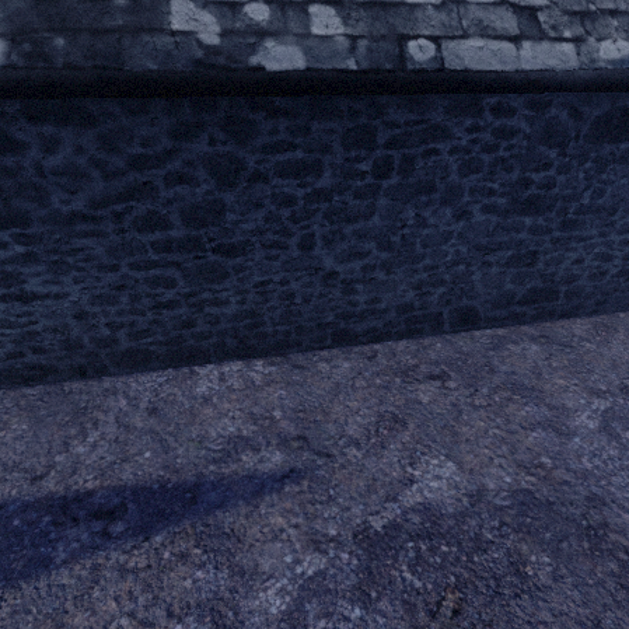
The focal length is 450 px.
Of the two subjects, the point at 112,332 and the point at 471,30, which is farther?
the point at 112,332

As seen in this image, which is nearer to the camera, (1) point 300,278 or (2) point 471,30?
(2) point 471,30

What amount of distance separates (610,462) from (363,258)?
3038mm

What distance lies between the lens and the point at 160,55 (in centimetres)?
346

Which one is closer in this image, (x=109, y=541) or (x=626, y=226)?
(x=109, y=541)

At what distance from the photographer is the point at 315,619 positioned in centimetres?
293

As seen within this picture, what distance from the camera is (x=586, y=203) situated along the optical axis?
475 cm

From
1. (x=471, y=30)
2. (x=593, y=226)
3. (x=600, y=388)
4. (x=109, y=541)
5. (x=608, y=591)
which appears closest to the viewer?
(x=608, y=591)

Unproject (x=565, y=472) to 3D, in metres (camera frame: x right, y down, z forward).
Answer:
(2.23, 1.40, 3.74)

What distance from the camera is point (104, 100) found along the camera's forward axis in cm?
366

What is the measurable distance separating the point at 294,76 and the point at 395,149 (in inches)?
44.4

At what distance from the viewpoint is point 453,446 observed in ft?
13.3

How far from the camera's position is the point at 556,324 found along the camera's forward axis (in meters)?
5.58

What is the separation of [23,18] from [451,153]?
3497 mm

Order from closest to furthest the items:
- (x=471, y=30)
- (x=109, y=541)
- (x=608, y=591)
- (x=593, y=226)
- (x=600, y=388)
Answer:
(x=608, y=591)
(x=109, y=541)
(x=471, y=30)
(x=600, y=388)
(x=593, y=226)

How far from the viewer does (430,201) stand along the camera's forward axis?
4.47 meters

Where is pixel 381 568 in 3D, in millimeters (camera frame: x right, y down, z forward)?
(500, 1846, 3177)

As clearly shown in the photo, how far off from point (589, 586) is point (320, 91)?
4217 mm

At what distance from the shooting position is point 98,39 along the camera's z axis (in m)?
3.45

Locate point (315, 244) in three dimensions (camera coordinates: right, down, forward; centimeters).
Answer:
(4, -70, 455)

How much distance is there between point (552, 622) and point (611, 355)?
11.0 feet

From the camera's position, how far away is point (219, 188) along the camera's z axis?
4.12 metres

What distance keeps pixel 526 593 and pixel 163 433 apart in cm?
331
